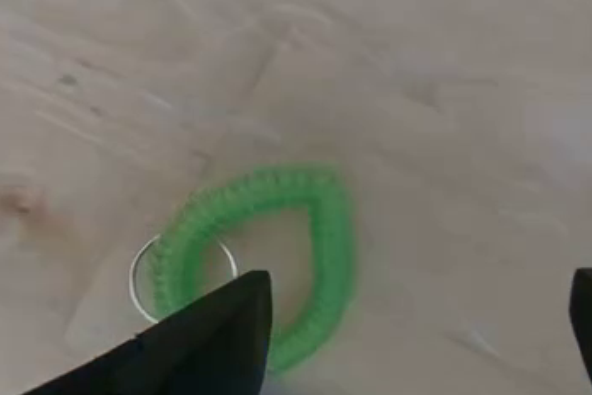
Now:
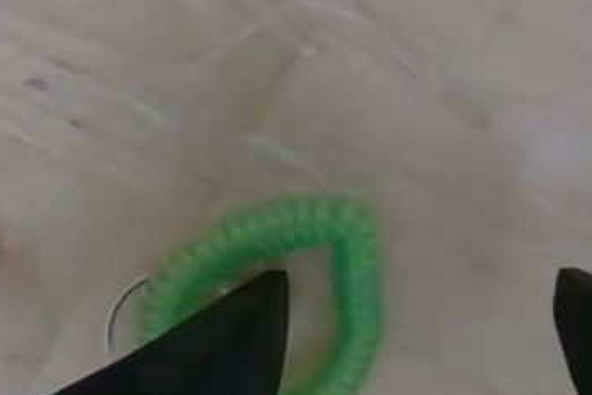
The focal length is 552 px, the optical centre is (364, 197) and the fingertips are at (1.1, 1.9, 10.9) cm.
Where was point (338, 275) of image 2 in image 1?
[315, 231]
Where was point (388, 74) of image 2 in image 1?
[351, 64]
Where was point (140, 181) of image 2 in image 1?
[150, 156]
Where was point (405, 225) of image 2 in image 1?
[370, 189]
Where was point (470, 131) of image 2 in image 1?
[422, 111]
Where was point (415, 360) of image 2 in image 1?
[384, 306]
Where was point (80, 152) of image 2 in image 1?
[101, 133]
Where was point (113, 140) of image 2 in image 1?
[127, 123]
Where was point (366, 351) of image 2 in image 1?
[340, 297]
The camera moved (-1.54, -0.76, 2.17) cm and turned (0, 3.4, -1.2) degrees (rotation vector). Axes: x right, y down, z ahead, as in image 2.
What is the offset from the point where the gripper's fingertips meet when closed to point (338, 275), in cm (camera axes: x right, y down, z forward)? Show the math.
In image 1: (315, 231)
Lens distortion: small
With the camera's turn undone = (315, 231) rotated by (0, -3.4, 1.2) degrees = (281, 230)
Shift in x = 281 − 338 = -57 px
Pixels from centre = 281 − 364 = -83 px
Depth = (focal length × move right − pixels from centre × move ahead) / shift = (552 × (-1.54) − (-83) × 2.17) / (-57) = (-850.08 − (-180.11)) / (-57) = -669.97 / (-57) = 11.8 cm
Right of the camera = (x − centre x) × depth / focal length = (338 − 364) × 11.8 / 552 = -0.6 cm
Down from the camera = (y − centre y) × depth / focal length = (275 − 197) × 11.8 / 552 = 1.7 cm
Offset = (right, down, depth) − fingertips = (-0.6, 1.7, 11.8) − (1.1, 1.9, 10.9) = (-1.7, -0.2, 0.9) cm
Would the fingertips close on that exact spot? maybe
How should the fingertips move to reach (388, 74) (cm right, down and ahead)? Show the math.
In image 1: (351, 64)
Lens distortion: small
With the camera's turn undone = (351, 64) rotated by (0, -3.4, 1.2) degrees = (321, 63)
Shift in x = 321 − 388 = -67 px
Pixels from centre = 321 − 364 = -43 px
Depth = (focal length × move right − pixels from centre × move ahead) / shift = (552 × (-1.54) − (-43) × 2.17) / (-67) = (-850.08 − (-93.31)) / (-67) = -756.77 / (-67) = 11.3 cm
Right of the camera = (x − centre x) × depth / focal length = (388 − 364) × 11.3 / 552 = 0.5 cm
Down from the camera = (y − centre y) × depth / focal length = (74 − 197) × 11.3 / 552 = -2.5 cm
Offset = (right, down, depth) − fingertips = (0.5, -2.5, 11.3) − (1.1, 1.9, 10.9) = (-0.6, -4.4, 0.4) cm
Would the fingertips close on that exact spot? no
